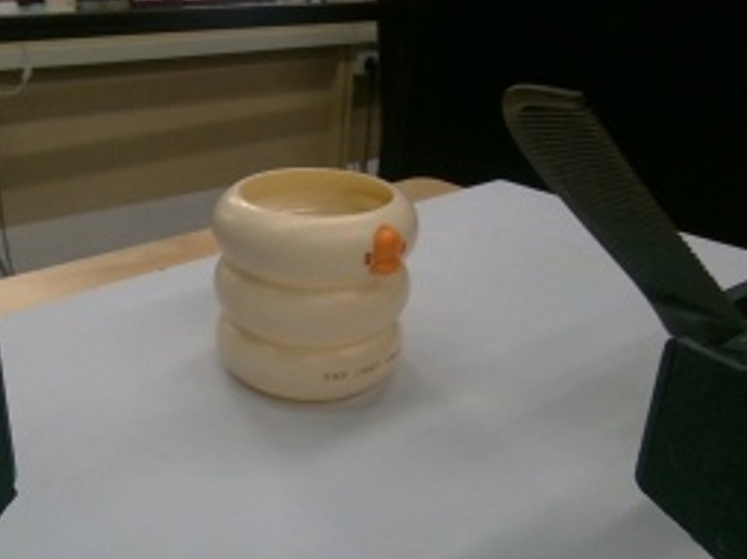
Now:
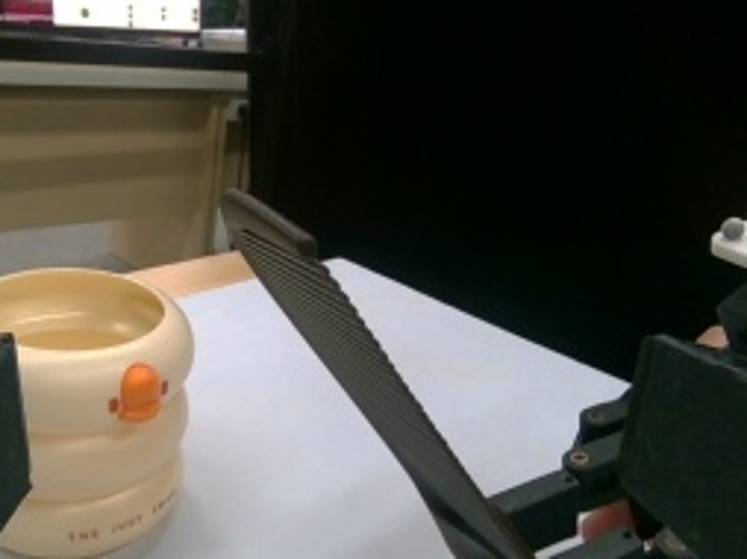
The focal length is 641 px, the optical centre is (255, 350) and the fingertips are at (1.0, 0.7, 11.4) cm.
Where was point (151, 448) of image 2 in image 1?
[386, 307]
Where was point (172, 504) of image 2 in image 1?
[395, 363]
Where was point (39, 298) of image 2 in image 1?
[279, 194]
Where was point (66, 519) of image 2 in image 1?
[320, 362]
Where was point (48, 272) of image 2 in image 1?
[284, 172]
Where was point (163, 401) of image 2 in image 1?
[402, 261]
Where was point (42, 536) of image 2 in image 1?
[300, 377]
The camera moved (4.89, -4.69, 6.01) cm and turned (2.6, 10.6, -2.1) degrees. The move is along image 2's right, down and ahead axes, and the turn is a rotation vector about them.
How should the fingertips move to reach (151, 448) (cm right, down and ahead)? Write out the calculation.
In image 1: (386, 307)
Lens distortion: small
Corrected for the turn = (386, 307) rotated by (-2.6, -10.6, 2.1) degrees = (266, 339)
Parallax in x = 266 - 151 = 115 px
Pixels from centre = 266 - 255 = 11 px
Depth = (focal length * move right - pixels from centre * move ahead) / parallax = (641 * 4.89 - 11 * 6.01) / 115 = (3134.49 - 66.11) / 115 = 3068.38 / 115 = 26.7 cm
Right of the camera = (x - centre x) * depth / focal length = (151 - 255) * 26.7 / 641 = -4.3 cm
Down from the camera = (y - centre y) * depth / focal length = (448 - 350) * 26.7 / 641 = 4.1 cm
From the fingertips = (right, down, depth) - fingertips = (-4.3, 4.1, 26.7) - (1.0, 0.7, 11.4) = (-5.3, 3.4, 15.3) cm
Between the fingers? no
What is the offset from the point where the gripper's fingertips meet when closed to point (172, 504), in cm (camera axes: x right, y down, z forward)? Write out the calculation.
In image 1: (395, 363)
Lens distortion: small
Corrected for the turn = (395, 363) rotated by (-2.6, -10.6, 2.1) degrees = (273, 394)
Parallax in y = 394 - 504 = -110 px
Pixels from centre = 394 - 350 = 44 px
Depth = (focal length * move down - pixels from centre * move ahead) / parallax = (641 * (-4.69) - 44 * 6.01) / (-110) = (-3006.29 - 264.44) / (-110) = -3270.73 / (-110) = 29.7 cm
Right of the camera = (x - centre x) * depth / focal length = (172 - 255) * 29.7 / 641 = -3.8 cm
Down from the camera = (y - centre y) * depth / focal length = (504 - 350) * 29.7 / 641 = 7.1 cm
From the fingertips = (right, down, depth) - fingertips = (-3.8, 7.1, 29.7) - (1.0, 0.7, 11.4) = (-4.8, 6.4, 18.3) cm
Between the fingers? no
